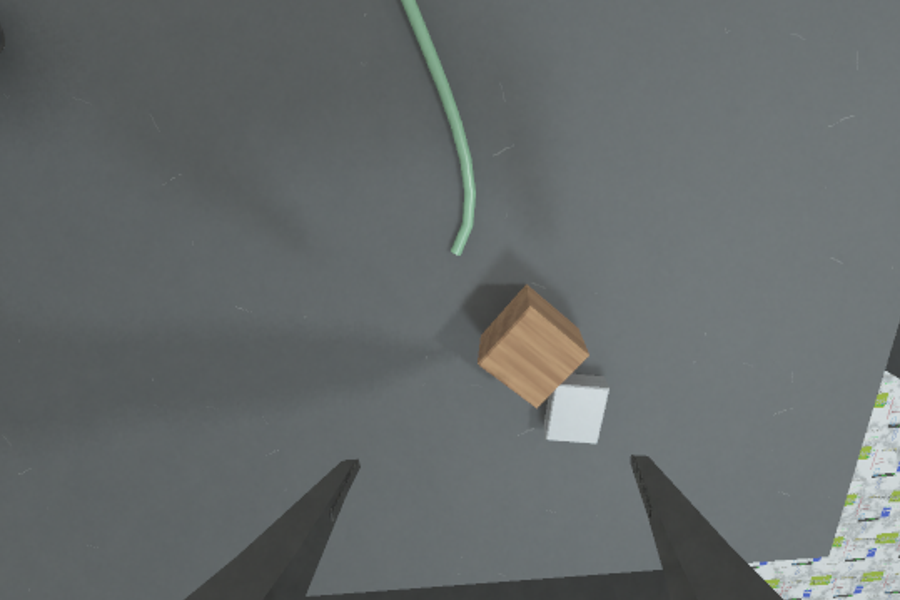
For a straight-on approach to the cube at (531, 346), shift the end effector 1.6cm to the right and 1.5cm up.
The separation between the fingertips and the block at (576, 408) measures 11.7cm.
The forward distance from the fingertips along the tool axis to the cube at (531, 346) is 7.6cm.
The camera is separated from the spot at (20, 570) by 35.9cm.
